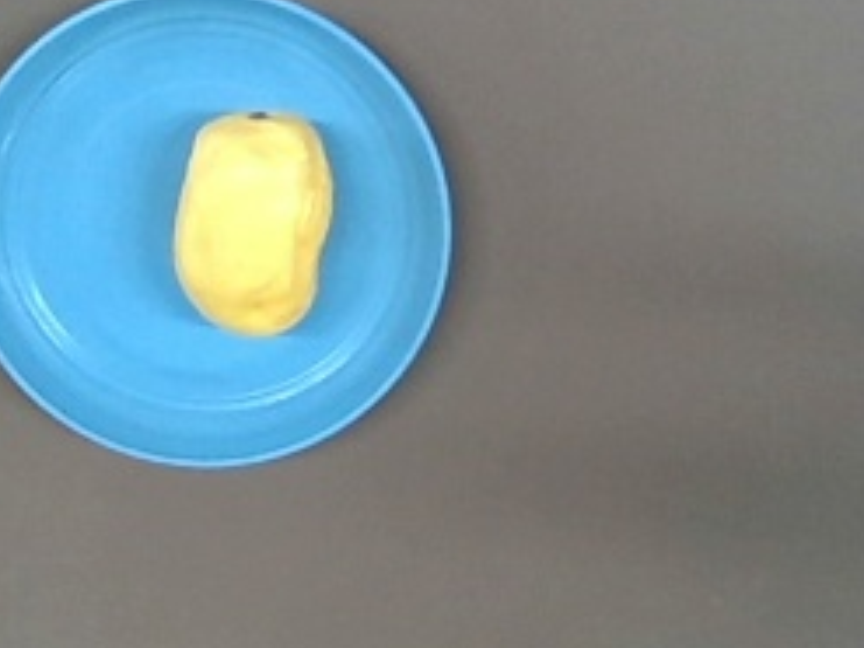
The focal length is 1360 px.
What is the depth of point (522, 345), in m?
0.59
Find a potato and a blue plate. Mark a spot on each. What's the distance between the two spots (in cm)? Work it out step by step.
Potato: pixel (257, 176), depth ~ 52.0 cm
Blue plate: pixel (78, 148), depth ~ 55.6 cm
Offset in the image plane ~ 7.7 cm
Depth offset = 55.6 - 52.0 = 3.6 cm
Distance = sqrt(offset in the image plane**2 + depth offset**2) = sqrt(7.7**2 + 3.6**2) = 8.5 cm
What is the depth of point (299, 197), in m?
0.52
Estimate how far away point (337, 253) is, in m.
0.57
